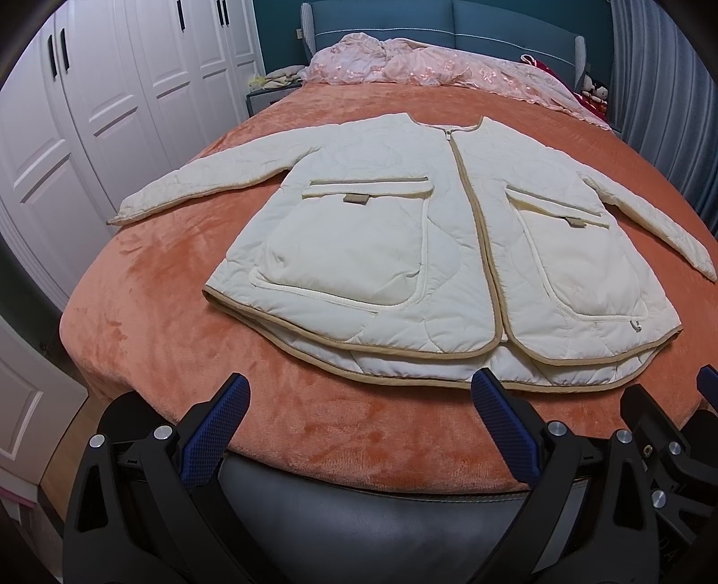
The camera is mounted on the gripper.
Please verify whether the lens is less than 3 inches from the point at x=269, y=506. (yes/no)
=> no
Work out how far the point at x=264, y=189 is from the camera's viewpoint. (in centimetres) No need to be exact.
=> ~38 centimetres
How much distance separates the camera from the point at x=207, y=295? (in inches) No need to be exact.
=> ~9 inches
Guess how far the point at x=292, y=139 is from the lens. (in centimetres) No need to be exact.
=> ~46 centimetres
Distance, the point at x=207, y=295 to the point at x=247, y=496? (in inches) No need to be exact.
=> ~7 inches
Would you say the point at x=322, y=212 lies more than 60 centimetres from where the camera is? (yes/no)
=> no
